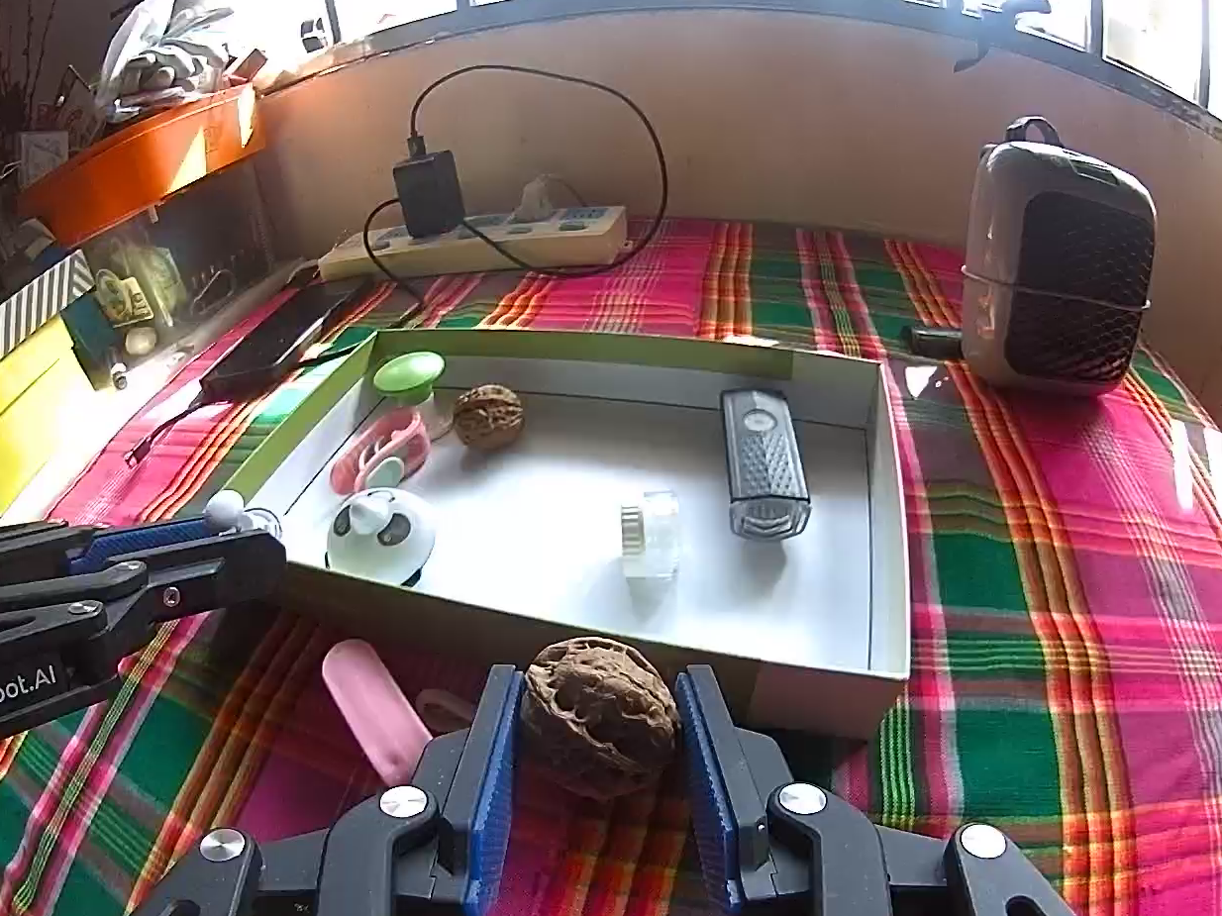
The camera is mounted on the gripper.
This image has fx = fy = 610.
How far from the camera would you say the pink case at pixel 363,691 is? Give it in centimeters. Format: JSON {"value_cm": 15.5}
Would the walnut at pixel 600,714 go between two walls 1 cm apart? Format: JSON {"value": false}
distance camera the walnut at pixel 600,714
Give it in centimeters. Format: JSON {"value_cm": 10.2}
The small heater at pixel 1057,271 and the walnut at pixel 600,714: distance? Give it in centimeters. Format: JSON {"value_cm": 28.5}
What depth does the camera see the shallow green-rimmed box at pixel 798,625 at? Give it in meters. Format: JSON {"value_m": 0.182}
